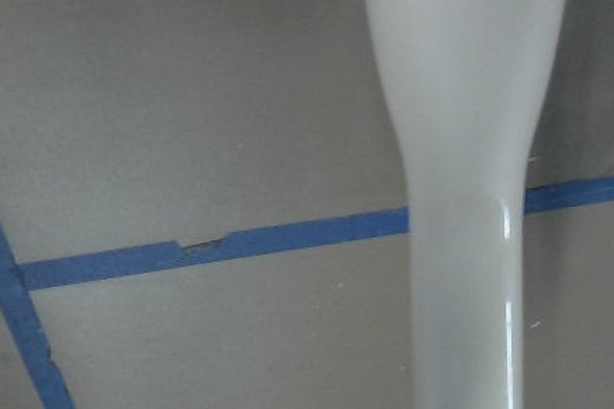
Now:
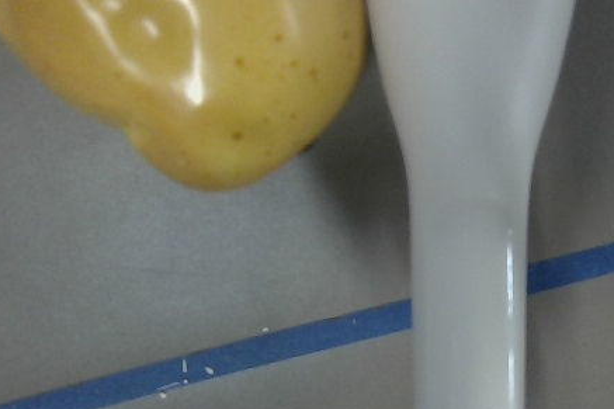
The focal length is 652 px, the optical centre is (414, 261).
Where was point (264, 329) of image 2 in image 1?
out of view
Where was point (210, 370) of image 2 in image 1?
out of view
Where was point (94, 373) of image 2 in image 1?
out of view
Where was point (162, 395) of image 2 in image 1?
out of view
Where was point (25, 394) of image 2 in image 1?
out of view
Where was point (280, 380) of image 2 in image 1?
out of view
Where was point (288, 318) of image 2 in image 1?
out of view
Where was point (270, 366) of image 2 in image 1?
out of view
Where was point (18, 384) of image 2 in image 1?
out of view
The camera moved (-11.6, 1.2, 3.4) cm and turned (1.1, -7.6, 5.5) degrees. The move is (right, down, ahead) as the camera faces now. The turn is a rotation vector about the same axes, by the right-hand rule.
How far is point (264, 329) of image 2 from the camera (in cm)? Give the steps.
Match in image 1: out of view, so can't triangulate
Depth by eye ~ 18.5 cm
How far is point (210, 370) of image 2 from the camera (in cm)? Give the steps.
Match in image 1: out of view, so can't triangulate
Depth by eye ~ 18.8 cm
